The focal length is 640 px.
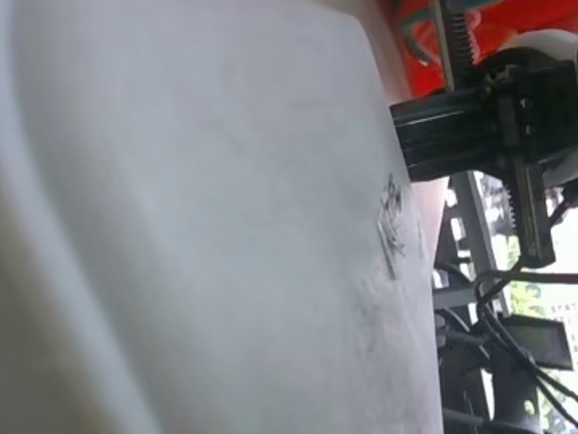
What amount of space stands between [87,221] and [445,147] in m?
0.215

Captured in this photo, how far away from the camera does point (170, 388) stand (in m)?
0.069

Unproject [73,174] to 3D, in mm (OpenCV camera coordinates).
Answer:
(-22, -4, 67)

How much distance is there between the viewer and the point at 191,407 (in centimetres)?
7.1

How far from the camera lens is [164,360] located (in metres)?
0.069

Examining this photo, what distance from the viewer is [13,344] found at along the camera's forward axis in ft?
0.202

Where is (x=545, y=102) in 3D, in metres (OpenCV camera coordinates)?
(0.099, -0.044, 0.247)

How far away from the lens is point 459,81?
0.295 meters

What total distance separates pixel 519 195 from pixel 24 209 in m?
0.229

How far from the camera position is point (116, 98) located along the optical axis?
78mm

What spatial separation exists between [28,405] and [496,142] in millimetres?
231

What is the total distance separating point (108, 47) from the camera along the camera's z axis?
0.079 m

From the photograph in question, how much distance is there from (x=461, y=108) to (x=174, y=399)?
0.732ft

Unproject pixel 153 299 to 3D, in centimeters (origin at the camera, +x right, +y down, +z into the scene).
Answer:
(-1.5, 0.9, 7.0)

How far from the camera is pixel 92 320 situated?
0.210 feet

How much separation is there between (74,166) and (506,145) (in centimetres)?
22.1

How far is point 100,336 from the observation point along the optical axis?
0.210 ft
